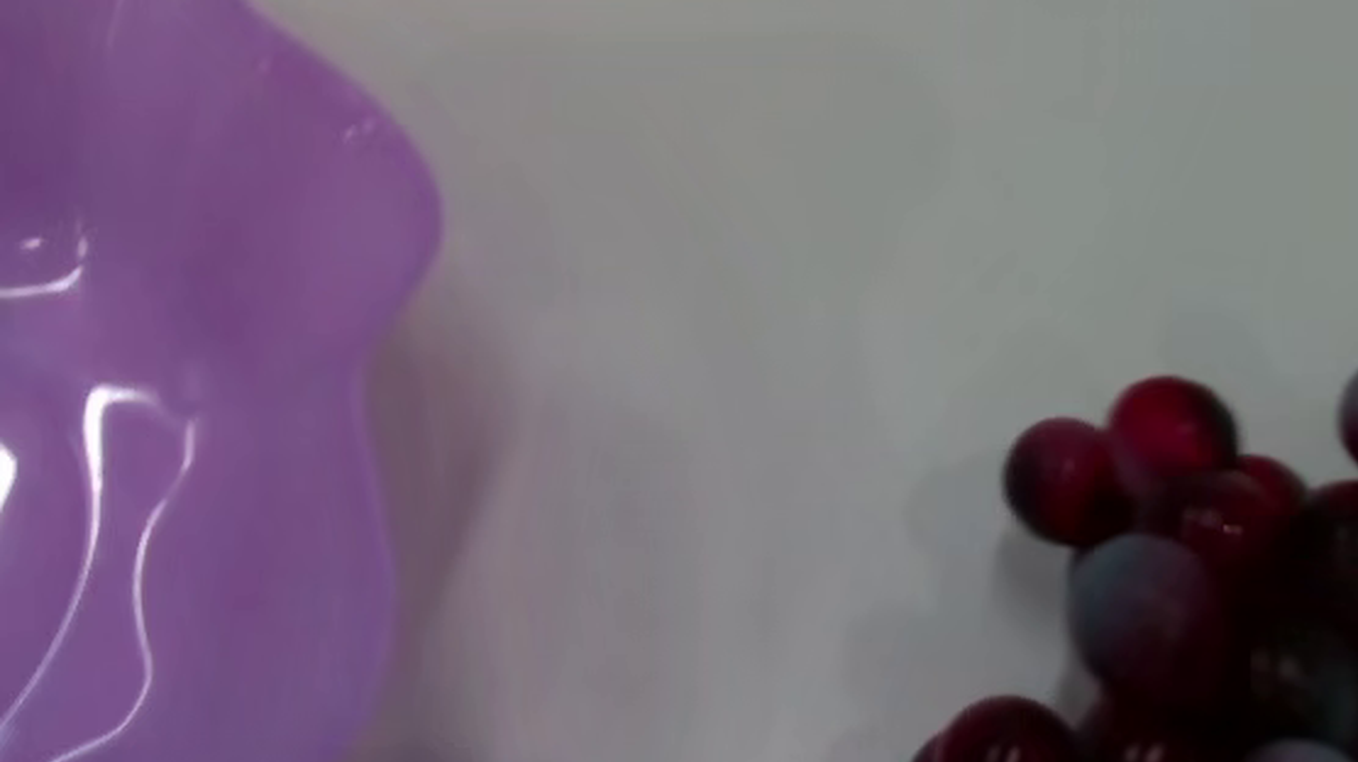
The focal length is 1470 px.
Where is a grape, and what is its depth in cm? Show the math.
Position in the image: (1066, 497)
Edges: (1010, 503), (1111, 467)
Size in pixels = √((1111 - 1010)² + (503 - 467)²) = 107 px
True size ≈ 1.6 cm
Distance from the camera = focal length · true size / size in pixels = 1470 · 1.6 / 107 = 22.0 cm
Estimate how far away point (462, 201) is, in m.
0.279
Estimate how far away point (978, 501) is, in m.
0.242
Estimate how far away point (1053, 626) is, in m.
0.229
